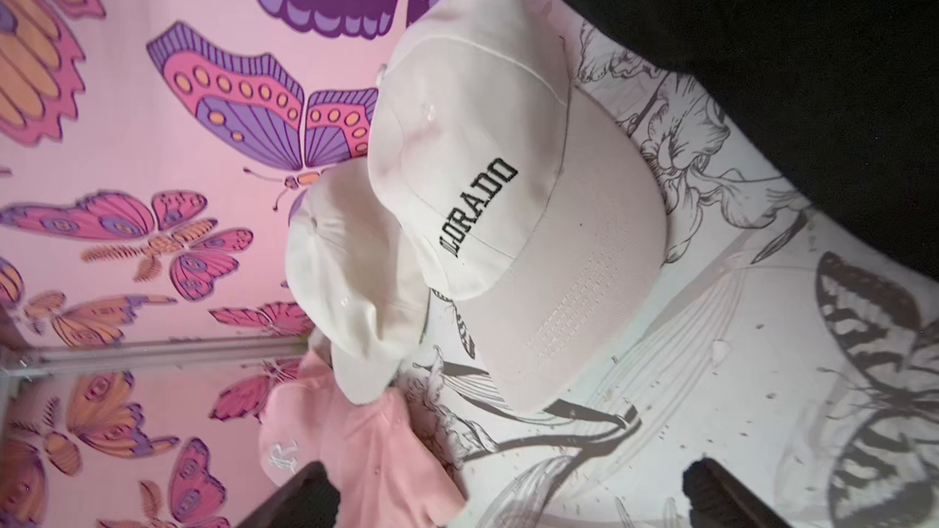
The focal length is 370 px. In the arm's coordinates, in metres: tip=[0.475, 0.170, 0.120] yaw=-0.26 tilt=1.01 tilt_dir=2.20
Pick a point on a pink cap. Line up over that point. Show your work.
Pink cap: at (402, 499)
Going straight down, the gripper lands at: (703, 415)
Offset right in the picture: about -0.225 m
Offset up in the picture: about -0.100 m
Picture right, in the arm's axes = (cos(yaw), sin(yaw)) = (cos(-0.26), sin(-0.26)) = (0.966, -0.257)
Picture up, in the arm's axes = (-sin(yaw), cos(yaw)) = (0.257, 0.966)
Move = offset right * picture right + offset up * picture up = -0.225 * (0.966, -0.257) + (-0.100) * (0.257, 0.966) = (-0.243, -0.039) m
Goal = tip + move = (0.475, 0.170) + (-0.243, -0.039) = (0.232, 0.131) m
Distance to move = sqrt((-0.243)^2 + (-0.039)^2) = 0.246 m
Lined up already (within 0.02 m)? 0.246 >= 0.02, so no
